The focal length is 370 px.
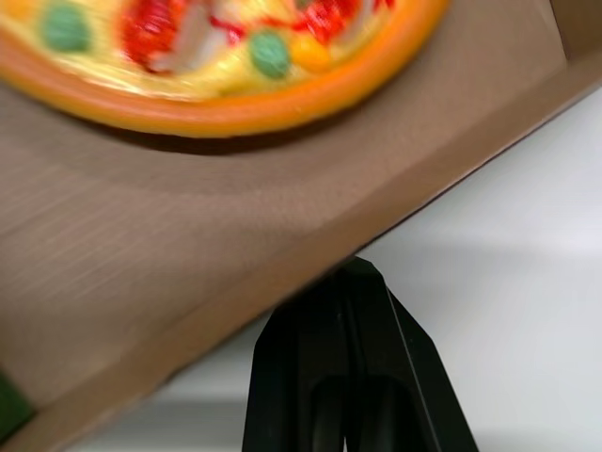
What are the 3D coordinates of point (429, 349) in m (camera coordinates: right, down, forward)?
(0.023, 0.022, 0.065)

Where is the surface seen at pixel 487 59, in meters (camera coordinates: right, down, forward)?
(0.068, -0.062, 0.134)

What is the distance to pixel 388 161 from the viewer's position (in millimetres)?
122

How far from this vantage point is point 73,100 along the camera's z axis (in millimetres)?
93

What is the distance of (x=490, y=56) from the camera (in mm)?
134

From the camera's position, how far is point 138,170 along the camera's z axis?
10.7 cm

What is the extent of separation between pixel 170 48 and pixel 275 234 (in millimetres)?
60

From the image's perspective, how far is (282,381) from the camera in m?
0.061

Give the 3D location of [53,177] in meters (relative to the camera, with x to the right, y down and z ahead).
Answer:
(-0.071, -0.014, 0.103)

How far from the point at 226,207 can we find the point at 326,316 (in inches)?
2.31

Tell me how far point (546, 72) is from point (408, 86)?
59 millimetres

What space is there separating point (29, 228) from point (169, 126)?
0.163 ft

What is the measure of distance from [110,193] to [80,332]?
0.133 ft

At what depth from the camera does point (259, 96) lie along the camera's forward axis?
0.101 m

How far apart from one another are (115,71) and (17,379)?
3.43 inches

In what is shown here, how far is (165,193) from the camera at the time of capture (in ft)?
0.359

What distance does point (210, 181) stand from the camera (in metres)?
0.113

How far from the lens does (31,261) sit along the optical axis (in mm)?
102
